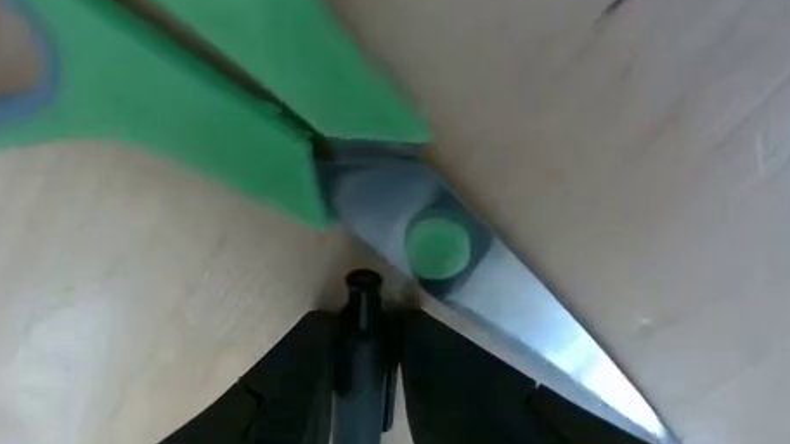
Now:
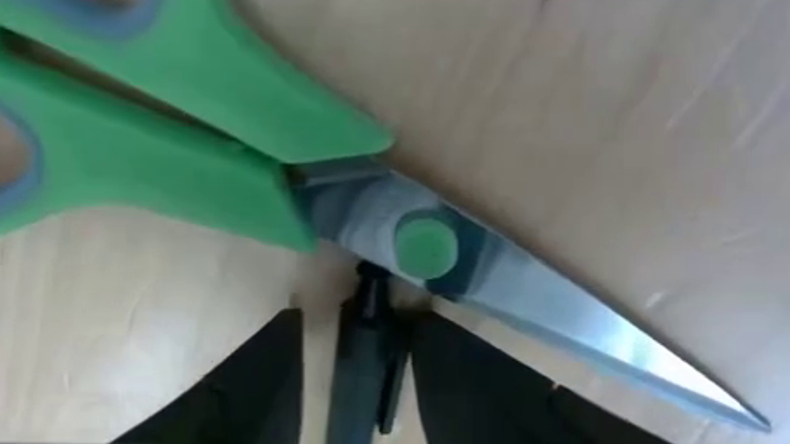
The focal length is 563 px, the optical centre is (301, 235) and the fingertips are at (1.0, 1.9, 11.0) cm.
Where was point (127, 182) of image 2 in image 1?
[148, 123]
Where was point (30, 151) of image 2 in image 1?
[43, 64]
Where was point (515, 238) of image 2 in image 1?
[517, 251]
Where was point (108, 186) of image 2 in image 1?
[125, 122]
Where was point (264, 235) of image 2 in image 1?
[280, 205]
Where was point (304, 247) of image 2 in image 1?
[319, 224]
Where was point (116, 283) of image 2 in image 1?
[105, 229]
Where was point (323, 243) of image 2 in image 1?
[336, 225]
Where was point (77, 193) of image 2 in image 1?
[86, 122]
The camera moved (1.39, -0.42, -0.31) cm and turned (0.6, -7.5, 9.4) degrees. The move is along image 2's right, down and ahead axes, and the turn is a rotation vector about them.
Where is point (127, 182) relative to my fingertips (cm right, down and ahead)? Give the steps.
Match in image 1: (148, 123)
Lens distortion: small
Without the rotation = (148, 123) rotated by (-0.6, 7.5, -9.4) degrees = (210, 152)
Shift in x = 210 - 127 = 83 px
Pixels from centre = 210 - 301 = -91 px
Depth = (focal length * move right - pixels from centre * move ahead) / shift = (563 * 1.39 - (-91) * (-0.31)) / 83 = (782.57 - 28.21) / 83 = 754.36 / 83 = 9.1 cm
Right of the camera = (x - centre x) * depth / focal length = (127 - 301) * 9.1 / 563 = -2.8 cm
Down from the camera = (y - centre y) * depth / focal length = (182 - 235) * 9.1 / 563 = -0.9 cm
Offset = (right, down, depth) - fingertips = (-2.8, -0.9, 9.1) - (1.0, 1.9, 11.0) = (-3.8, -2.8, -1.9) cm
Between the fingers? no
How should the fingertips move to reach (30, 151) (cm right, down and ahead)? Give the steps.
Match in image 1: (43, 64)
Lens distortion: small
Without the rotation = (43, 64) rotated by (-0.6, 7.5, -9.4) degrees = (106, 115)
Shift in x = 106 - 30 = 76 px
Pixels from centre = 106 - 301 = -195 px
Depth = (focal length * move right - pixels from centre * move ahead) / shift = (563 * 1.39 - (-195) * (-0.31)) / 76 = (782.57 - 60.45) / 76 = 722.12 / 76 = 9.5 cm
Right of the camera = (x - centre x) * depth / focal length = (30 - 301) * 9.5 / 563 = -4.6 cm
Down from the camera = (y - centre y) * depth / focal length = (151 - 235) * 9.5 / 563 = -1.4 cm
Offset = (right, down, depth) - fingertips = (-4.6, -1.4, 9.5) - (1.0, 1.9, 11.0) = (-5.6, -3.3, -1.5) cm
Between the fingers? no
